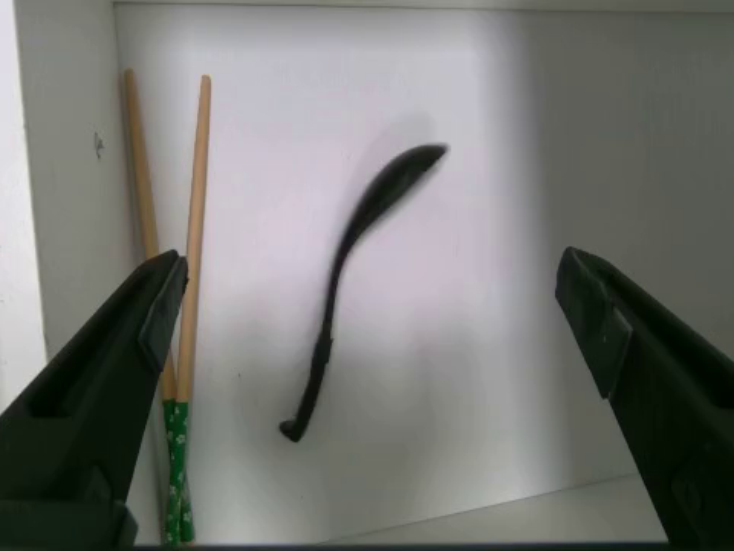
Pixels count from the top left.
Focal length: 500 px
Query: Estimate the real-world distance between pixel 500,100 and pixel 526,270. Give it in centimeters. Round it. Answer in JSON.
Result: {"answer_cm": 8}
Query: Next, the distance between pixel 523,280 and pixel 511,60. Give it in centimeters. Round it. Answer in JSON.
Result: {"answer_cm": 11}
Query: What depth does the camera see pixel 511,60 at in centimeters? Round it. Answer in JSON.
Result: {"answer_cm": 25}
Query: How far is pixel 500,100 from me, looking through this camera in centimeters? Round it. Answer in JSON.
Result: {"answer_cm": 25}
Query: Find the distance between pixel 523,280 and the camera. Give it in centimeters. Round it. Answer in JSON.
Result: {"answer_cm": 25}
Query: Find the depth of pixel 526,270. Give it in centimeters. Round it. Answer in JSON.
Result: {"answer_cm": 25}
